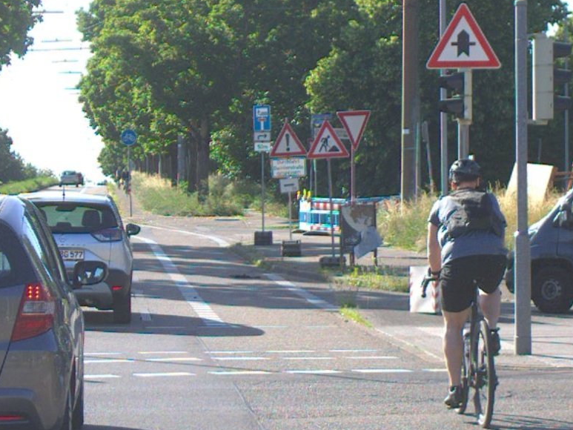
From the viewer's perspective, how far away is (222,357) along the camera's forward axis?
75.1 ft

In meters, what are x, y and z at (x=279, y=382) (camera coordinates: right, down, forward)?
(-0.05, 1.30, 19.87)

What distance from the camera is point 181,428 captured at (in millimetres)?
15536

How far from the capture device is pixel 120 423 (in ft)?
52.3

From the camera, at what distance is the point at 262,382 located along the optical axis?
65.1ft

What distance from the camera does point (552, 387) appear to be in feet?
65.0

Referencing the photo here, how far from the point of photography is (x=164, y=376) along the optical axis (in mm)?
20289

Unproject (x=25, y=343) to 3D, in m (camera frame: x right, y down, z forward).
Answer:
(-1.31, 0.64, 12.69)

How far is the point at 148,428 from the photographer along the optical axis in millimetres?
15754

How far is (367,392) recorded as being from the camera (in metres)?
19.0

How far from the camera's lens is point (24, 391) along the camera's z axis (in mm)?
12609
